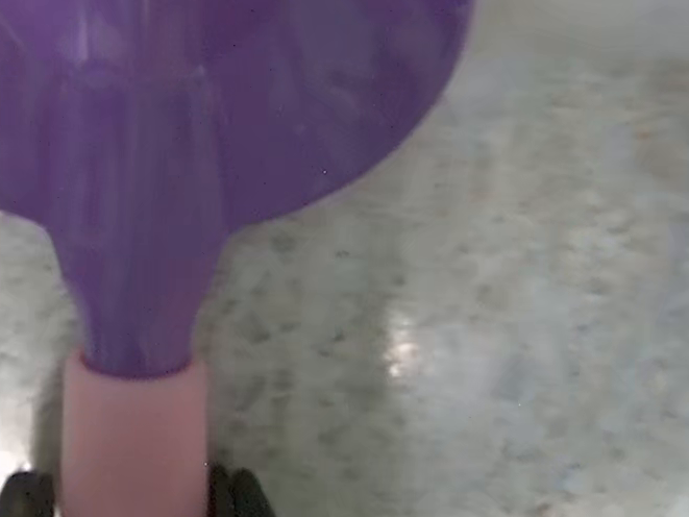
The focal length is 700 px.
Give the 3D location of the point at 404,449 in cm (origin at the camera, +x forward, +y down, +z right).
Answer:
(10.7, 2.3, 0.6)

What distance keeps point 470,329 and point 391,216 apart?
0.058ft

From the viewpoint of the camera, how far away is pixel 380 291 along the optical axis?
9.8 cm

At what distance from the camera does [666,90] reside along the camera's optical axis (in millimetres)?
96

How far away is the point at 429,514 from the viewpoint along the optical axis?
0.112 meters

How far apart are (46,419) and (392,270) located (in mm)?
50

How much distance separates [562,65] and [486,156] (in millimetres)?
13

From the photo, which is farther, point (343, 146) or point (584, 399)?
point (584, 399)

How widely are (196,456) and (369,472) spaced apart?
31 mm

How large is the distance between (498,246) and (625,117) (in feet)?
0.066

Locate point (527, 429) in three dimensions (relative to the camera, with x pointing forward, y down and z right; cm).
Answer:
(11.0, 2.0, 2.1)

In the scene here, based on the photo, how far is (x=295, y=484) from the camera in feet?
0.346

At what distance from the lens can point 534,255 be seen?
0.331 ft

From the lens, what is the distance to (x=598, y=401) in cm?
11.0

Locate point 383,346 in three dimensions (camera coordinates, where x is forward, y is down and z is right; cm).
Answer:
(10.1, 1.0, 0.4)

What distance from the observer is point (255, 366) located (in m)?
0.098

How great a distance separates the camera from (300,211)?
9.1 cm

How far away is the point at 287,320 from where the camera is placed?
0.097 m

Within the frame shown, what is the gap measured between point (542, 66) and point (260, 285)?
0.042m
